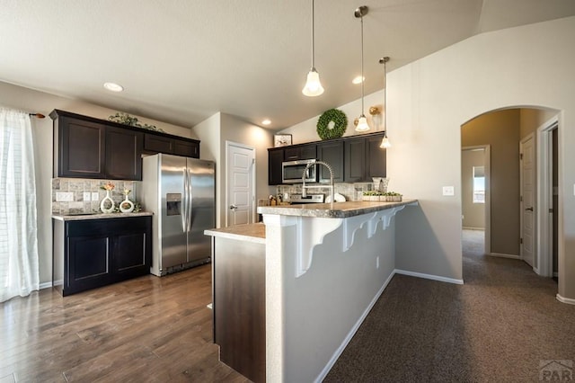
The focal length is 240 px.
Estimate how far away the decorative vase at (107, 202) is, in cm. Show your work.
Opposite edges: (107, 190), (107, 213)
Physical span: about 32.1 cm
Apparent span = 213 - 190 = 23 px
Distance = focal length * physical span / apparent span = 240 * 32.1 / 23 = 335.0 cm
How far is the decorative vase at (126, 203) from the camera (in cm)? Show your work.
Opposite edges: (128, 191), (128, 213)
Physical span: about 30.9 cm
Apparent span = 213 - 191 = 22 px
Distance = focal length * physical span / apparent span = 240 * 30.9 / 22 = 337.1 cm
